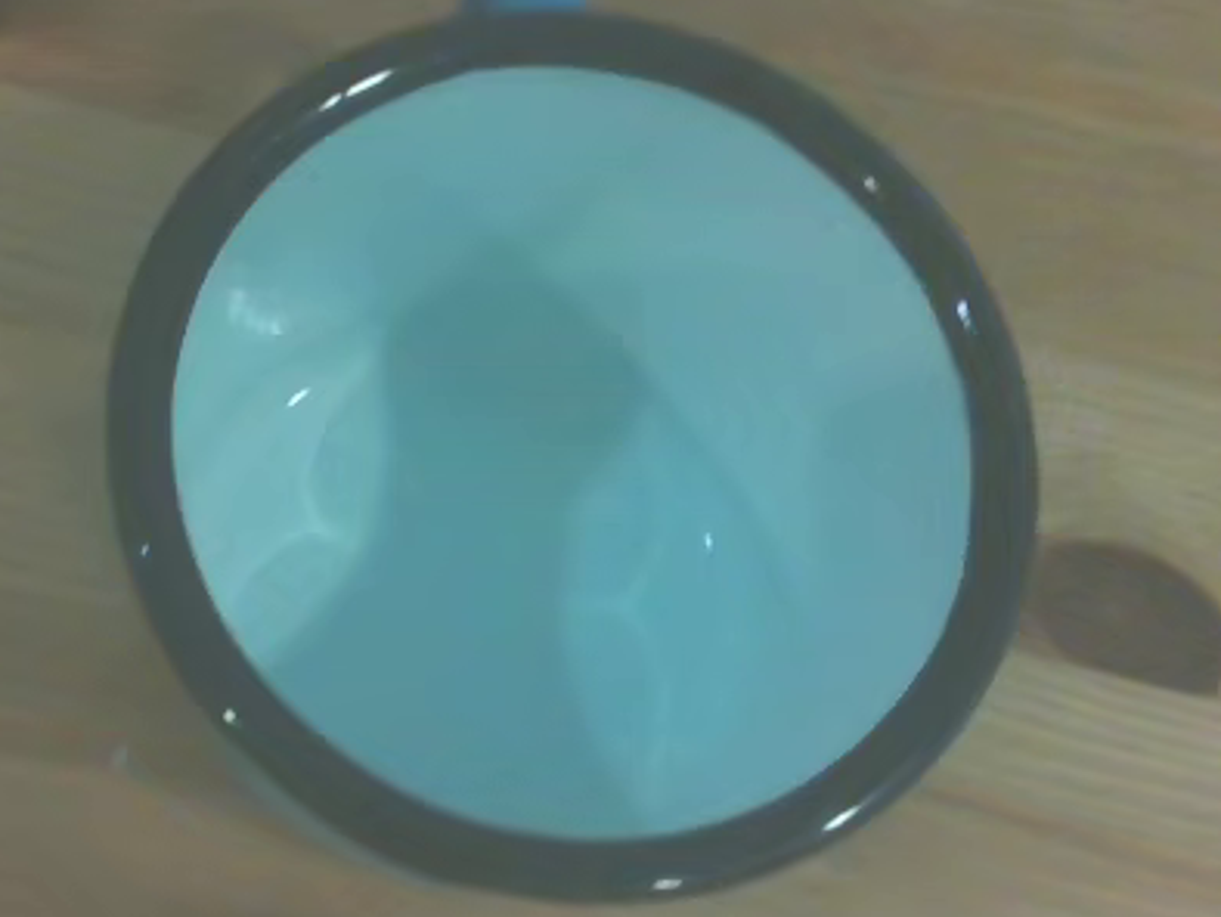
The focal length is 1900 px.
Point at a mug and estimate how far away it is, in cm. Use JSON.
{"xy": [574, 456], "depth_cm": 26.4}
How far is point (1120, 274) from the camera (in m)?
0.287
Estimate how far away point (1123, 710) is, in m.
0.269
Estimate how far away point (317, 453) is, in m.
0.260
